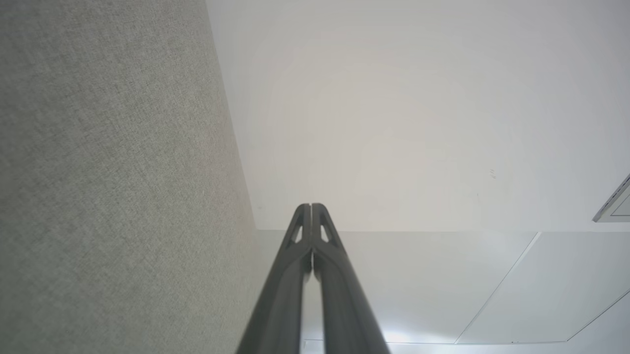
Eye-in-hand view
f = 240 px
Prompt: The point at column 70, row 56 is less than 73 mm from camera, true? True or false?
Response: false

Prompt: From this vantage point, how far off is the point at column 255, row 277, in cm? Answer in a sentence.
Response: The z-distance from the camera to the point at column 255, row 277 is 47.1 cm.

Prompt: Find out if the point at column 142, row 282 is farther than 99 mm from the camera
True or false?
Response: true

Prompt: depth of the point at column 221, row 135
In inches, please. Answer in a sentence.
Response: The camera sees the point at column 221, row 135 at a depth of 12.2 in.

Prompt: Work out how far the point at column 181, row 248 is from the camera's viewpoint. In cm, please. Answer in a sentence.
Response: The z-distance from the camera to the point at column 181, row 248 is 21.6 cm.

